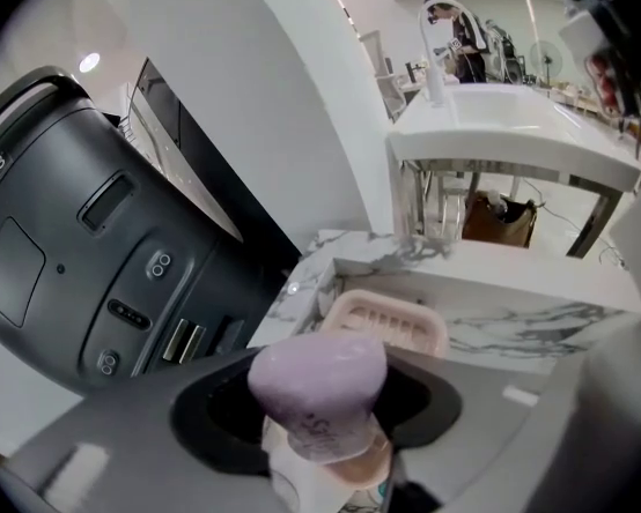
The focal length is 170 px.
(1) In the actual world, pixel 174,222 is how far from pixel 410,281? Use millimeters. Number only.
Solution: 424
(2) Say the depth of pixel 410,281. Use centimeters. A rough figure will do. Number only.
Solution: 11
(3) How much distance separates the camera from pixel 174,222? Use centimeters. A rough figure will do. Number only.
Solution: 30
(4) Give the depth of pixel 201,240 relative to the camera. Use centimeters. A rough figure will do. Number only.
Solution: 35
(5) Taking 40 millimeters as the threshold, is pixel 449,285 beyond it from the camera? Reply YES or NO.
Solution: YES.
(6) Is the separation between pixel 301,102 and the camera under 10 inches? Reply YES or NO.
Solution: YES.
